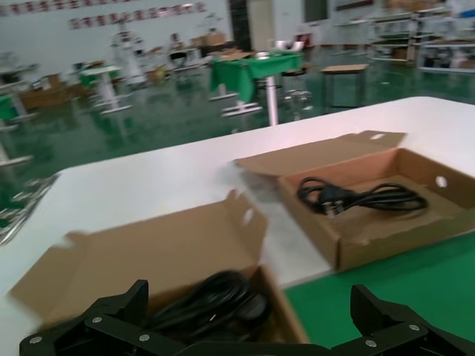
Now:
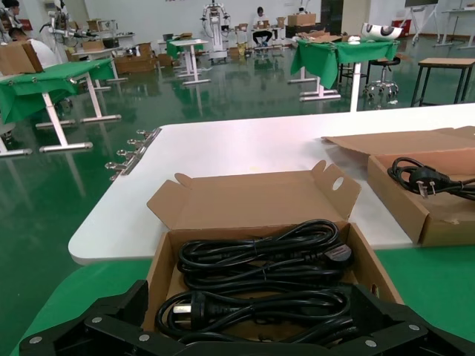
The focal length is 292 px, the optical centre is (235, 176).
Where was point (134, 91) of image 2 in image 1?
[48, 127]
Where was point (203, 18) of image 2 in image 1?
[114, 45]
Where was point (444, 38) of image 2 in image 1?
[339, 48]
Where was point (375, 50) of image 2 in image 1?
[283, 62]
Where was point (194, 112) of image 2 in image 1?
[119, 141]
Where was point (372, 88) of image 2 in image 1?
[287, 97]
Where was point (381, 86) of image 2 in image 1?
[295, 95]
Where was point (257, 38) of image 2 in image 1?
[175, 60]
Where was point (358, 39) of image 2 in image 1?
[266, 54]
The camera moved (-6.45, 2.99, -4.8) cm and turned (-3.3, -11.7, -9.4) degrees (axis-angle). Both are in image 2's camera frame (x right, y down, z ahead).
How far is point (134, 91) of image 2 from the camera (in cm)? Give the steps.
Match in image 1: (48, 127)
Lens distortion: small
Corrected for the turn = (48, 127) rotated by (3.3, 11.7, 9.4) degrees = (132, 92)
Parallax in x = 132 − 134 = -2 px, too small to triangulate
Estimated depth ≈ 491.7 cm
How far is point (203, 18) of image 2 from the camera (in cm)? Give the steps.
Match in image 1: (114, 45)
Lens distortion: small
Corrected for the turn = (114, 45) rotated by (3.3, 11.7, 9.4) degrees = (200, 19)
Parallax in x = 200 − 203 = -3 px, too small to triangulate
Estimated depth ≈ 578.9 cm
